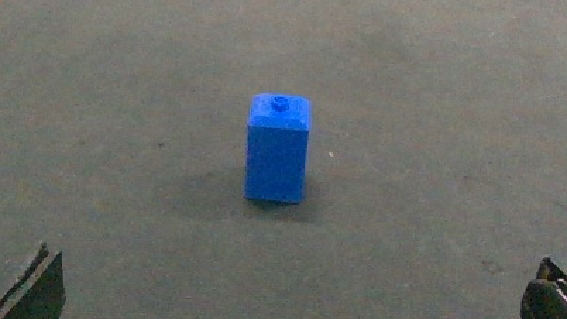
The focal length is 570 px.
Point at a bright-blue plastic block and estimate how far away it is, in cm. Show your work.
Pixel: (279, 116)
Edge pixels: (272, 201), (281, 94)
Apparent size = sqrt((281 - 272)^2 + (201 - 94)^2) = 107 px
Real size ≈ 8.4 cm
Depth = focal length * real size / apparent size = 570 * 8.4 / 107 = 44.7 cm
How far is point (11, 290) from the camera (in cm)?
8.7
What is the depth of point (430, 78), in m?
0.655
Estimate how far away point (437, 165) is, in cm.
50.1
